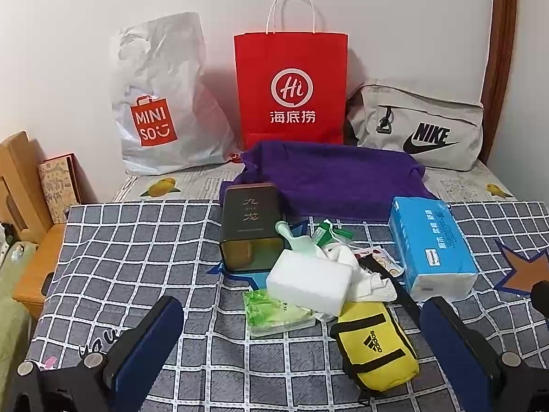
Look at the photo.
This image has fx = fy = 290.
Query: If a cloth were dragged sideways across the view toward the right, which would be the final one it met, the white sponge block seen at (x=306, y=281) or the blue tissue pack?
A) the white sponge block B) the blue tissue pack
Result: B) the blue tissue pack
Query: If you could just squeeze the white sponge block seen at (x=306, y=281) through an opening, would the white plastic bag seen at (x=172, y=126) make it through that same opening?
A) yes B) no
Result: B) no
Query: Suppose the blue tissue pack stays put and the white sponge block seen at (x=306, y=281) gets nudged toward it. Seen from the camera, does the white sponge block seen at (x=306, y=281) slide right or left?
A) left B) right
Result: B) right
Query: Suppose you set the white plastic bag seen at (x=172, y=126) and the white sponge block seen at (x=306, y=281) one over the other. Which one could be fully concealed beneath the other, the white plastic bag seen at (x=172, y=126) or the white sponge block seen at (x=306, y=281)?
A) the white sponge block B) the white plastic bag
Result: A) the white sponge block
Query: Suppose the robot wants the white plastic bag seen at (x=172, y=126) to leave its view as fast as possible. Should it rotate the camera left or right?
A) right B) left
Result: A) right
